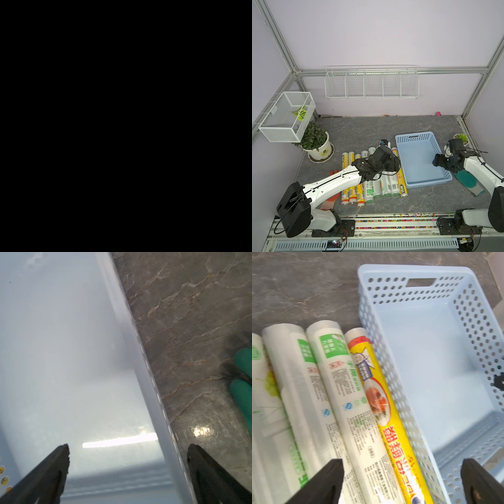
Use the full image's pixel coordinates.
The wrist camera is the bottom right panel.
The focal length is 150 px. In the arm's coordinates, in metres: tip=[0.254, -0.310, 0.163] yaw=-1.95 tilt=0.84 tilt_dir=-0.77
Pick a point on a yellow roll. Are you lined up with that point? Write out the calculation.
Yellow roll: pixel (388, 417)
Where the gripper would land if it went straight down: (367, 448)
Gap right in the image ≈ 0.028 m
Gap up in the image ≈ 0.037 m
Image right, in the arm's axes = (cos(yaw), sin(yaw)) = (cos(-1.95), sin(-1.95)) = (-0.370, -0.929)
Image up, in the arm's axes = (-sin(yaw), cos(yaw)) = (0.929, -0.370)
Move = gap right · image right + gap up · image up = 0.028 · (-0.370, -0.929) + 0.037 · (0.929, -0.370) = (0.024, -0.040) m
New position = tip + move = (0.254, -0.310) + (0.024, -0.040) = (0.278, -0.350) m
Length of the move = √(0.024² + (-0.040)²) = 0.047 m
Lined up (within 0.02 m)? 0.047 ≥ 0.02, so no
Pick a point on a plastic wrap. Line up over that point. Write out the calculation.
Plastic wrap: pixel (330, 393)
Where the gripper would land if it went straight down: (367, 448)
Gap right in the image ≈ -0.049 m
Gap up in the image ≈ 0.062 m
Image right, in the arm's axes = (cos(yaw), sin(yaw)) = (cos(-1.95), sin(-1.95)) = (-0.370, -0.929)
Image up, in the arm's axes = (-sin(yaw), cos(yaw)) = (0.929, -0.370)
Move = gap right · image right + gap up · image up = -0.049 · (-0.370, -0.929) + 0.062 · (0.929, -0.370) = (0.076, 0.023) m
New position = tip + move = (0.254, -0.310) + (0.076, 0.023) = (0.330, -0.287) m
Length of the move = √(0.076² + 0.023²) = 0.079 m
Lined up already (within 0.02 m)? 0.079 ≥ 0.02, so no
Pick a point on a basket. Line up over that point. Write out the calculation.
Basket: pixel (481, 327)
Where the gripper would land if it went straight down: (367, 448)
Gap right in the image ≈ 0.239 m
Gap up in the image ≈ 0.223 m
Image right, in the arm's axes = (cos(yaw), sin(yaw)) = (cos(-1.95), sin(-1.95)) = (-0.370, -0.929)
Image up, in the arm's axes = (-sin(yaw), cos(yaw)) = (0.929, -0.370)
Move = gap right · image right + gap up · image up = 0.239 · (-0.370, -0.929) + 0.223 · (0.929, -0.370) = (0.119, -0.305) m
New position = tip + move = (0.254, -0.310) + (0.119, -0.305) = (0.373, -0.615) m
Length of the move = √(0.119² + (-0.305)²) = 0.327 m
Lined up already (within 0.02 m)? 0.327 ≥ 0.02, so no
